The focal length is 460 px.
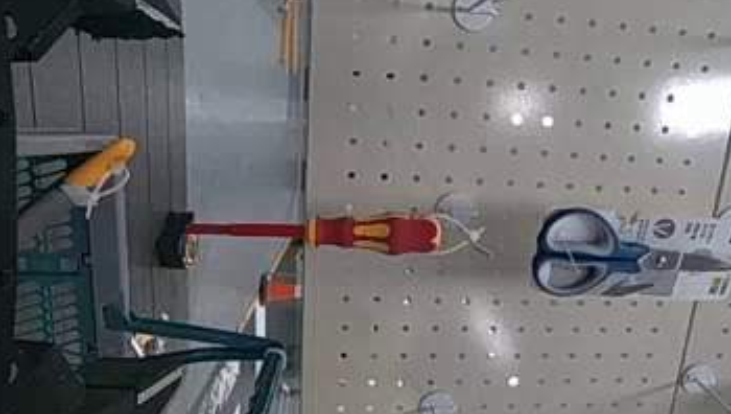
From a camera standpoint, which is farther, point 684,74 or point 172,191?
point 172,191

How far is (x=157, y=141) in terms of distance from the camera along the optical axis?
2.477 ft

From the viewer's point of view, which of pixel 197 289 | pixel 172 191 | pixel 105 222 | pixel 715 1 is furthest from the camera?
pixel 197 289

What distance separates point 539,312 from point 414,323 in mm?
125

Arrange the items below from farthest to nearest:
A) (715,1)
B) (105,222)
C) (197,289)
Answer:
(197,289) > (715,1) > (105,222)

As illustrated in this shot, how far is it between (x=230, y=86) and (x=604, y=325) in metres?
1.208

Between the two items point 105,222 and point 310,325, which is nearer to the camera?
point 105,222

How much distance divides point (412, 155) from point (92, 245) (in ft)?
0.822

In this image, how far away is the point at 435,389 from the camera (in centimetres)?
45.0

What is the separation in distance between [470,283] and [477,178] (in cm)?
10.1

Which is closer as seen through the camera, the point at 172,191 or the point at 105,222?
the point at 105,222

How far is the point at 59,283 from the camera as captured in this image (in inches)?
13.02

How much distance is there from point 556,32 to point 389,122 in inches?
6.51

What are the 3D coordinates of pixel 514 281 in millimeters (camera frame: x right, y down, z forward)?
(145, 72, 429)

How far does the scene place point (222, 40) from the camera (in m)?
1.296

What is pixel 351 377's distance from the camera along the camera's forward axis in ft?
1.457

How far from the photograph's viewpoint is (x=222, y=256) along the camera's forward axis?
1.432 metres

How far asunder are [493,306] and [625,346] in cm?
15.2

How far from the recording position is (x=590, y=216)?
1.079 ft

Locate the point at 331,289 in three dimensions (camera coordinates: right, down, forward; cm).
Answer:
(-3.1, 7.7, 42.5)

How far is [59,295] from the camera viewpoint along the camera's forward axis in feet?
1.103

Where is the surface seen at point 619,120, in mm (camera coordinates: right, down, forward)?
(233, -80, 400)

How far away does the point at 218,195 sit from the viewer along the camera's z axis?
129.6 cm
